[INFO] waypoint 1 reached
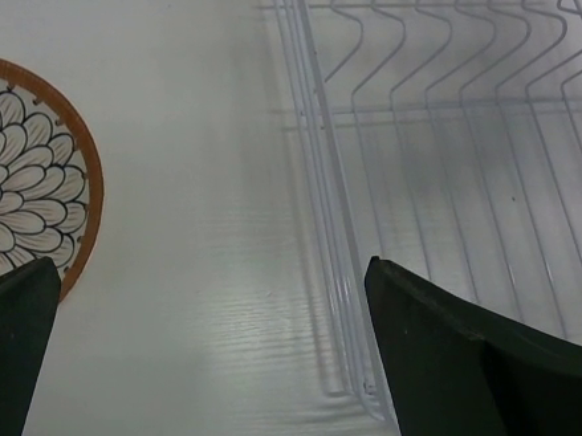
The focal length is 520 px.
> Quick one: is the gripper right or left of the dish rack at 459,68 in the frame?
left
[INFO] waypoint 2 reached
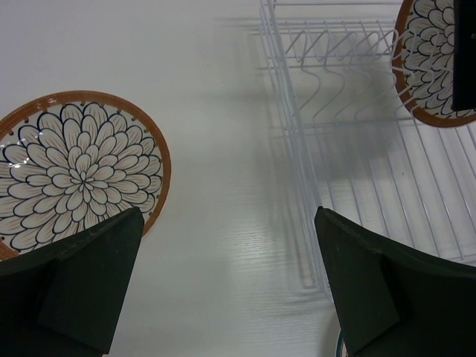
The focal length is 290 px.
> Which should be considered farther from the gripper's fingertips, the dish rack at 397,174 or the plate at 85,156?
the dish rack
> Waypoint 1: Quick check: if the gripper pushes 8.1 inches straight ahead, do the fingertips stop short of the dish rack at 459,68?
yes
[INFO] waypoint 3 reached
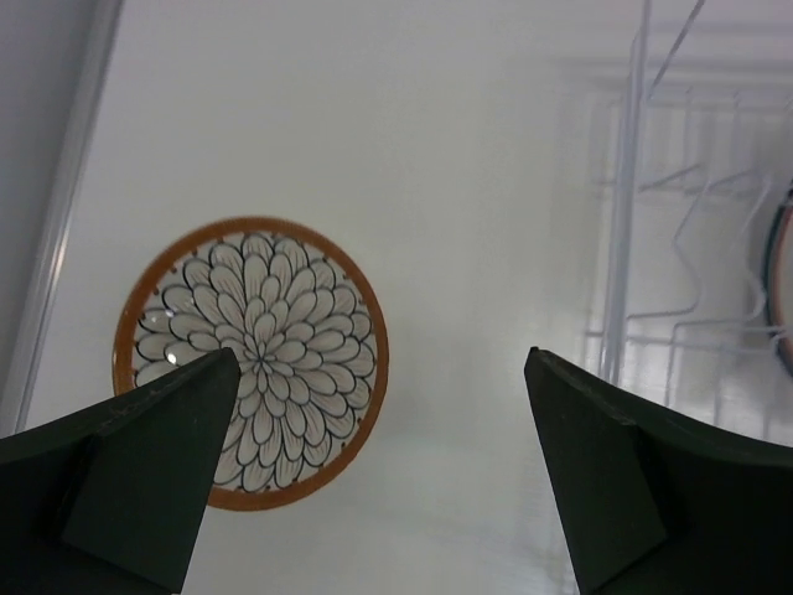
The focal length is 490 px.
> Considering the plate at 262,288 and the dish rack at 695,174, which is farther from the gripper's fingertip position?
the dish rack
